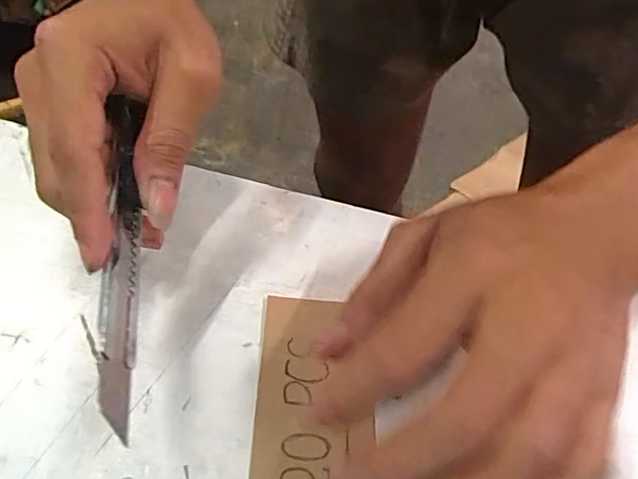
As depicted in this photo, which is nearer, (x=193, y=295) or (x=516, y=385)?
(x=516, y=385)

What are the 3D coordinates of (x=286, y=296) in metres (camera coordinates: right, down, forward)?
(-0.016, 0.028, 0.263)

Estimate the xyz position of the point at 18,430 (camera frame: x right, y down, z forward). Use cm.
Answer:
(-12.6, 8.0, 21.4)

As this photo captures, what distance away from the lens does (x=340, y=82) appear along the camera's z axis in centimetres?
59.2

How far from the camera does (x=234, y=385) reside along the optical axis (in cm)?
23.1

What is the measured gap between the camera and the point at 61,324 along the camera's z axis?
251 mm

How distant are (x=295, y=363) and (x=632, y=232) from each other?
0.453 ft

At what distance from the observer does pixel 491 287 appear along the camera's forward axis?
177 millimetres

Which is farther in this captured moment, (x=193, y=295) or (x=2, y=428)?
(x=193, y=295)

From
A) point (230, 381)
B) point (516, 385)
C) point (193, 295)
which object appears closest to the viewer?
point (516, 385)

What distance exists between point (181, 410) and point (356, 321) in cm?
8.4

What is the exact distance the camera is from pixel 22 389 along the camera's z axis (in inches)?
8.95

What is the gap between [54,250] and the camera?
10.97 inches

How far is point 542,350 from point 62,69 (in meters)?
0.193

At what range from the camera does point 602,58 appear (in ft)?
1.517

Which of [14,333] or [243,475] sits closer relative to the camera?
[243,475]

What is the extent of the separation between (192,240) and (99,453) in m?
0.116

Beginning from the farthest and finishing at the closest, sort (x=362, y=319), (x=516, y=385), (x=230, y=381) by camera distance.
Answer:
(x=230, y=381) → (x=362, y=319) → (x=516, y=385)

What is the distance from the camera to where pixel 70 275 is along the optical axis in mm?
269

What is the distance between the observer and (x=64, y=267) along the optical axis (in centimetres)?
27.1

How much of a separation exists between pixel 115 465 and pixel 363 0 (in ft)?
1.470

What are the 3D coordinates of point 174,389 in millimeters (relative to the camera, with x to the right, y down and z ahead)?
(-63, 65, 229)

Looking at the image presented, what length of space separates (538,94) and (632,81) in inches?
2.75
